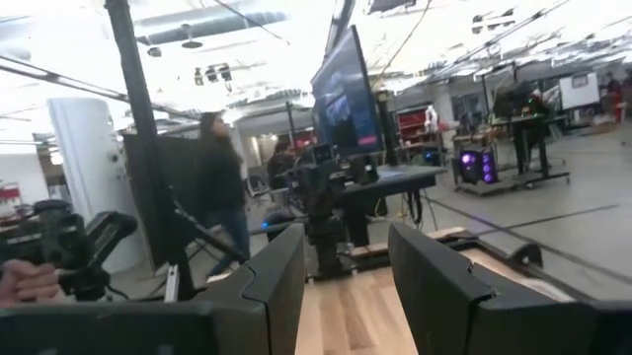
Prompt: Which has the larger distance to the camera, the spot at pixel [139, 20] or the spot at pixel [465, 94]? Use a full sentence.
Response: Of the spot at pixel [139, 20] and the spot at pixel [465, 94], the camera is farther from the spot at pixel [465, 94].

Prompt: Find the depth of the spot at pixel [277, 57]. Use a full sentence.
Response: Looking through the camera, the spot at pixel [277, 57] is about 4.67 meters away.

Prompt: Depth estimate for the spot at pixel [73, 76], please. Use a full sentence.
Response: From the viewpoint of this photo, the spot at pixel [73, 76] is 3.46 meters away.

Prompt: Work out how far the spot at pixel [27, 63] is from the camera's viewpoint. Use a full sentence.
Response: The picture puts the spot at pixel [27, 63] at a depth of 2.98 meters.

